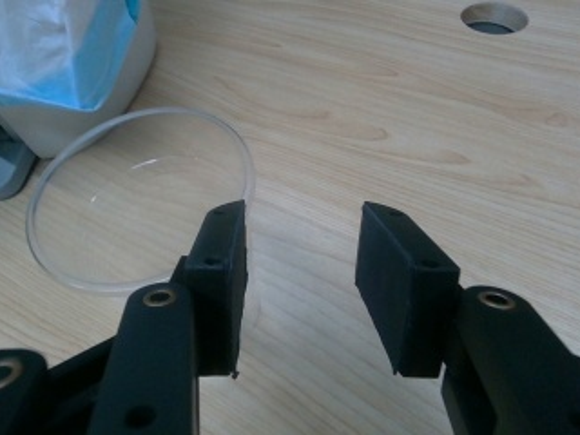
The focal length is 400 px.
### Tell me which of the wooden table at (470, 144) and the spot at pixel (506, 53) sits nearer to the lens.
the wooden table at (470, 144)

